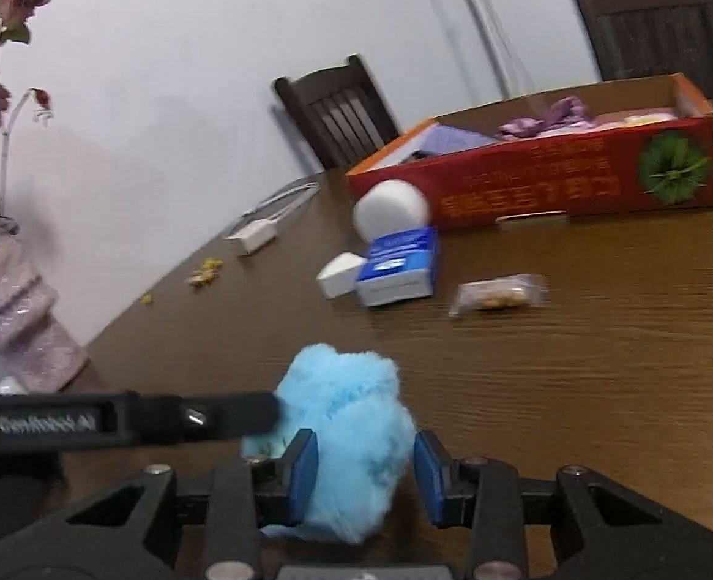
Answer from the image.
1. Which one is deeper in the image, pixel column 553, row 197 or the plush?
pixel column 553, row 197
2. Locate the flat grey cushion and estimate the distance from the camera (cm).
not in the image
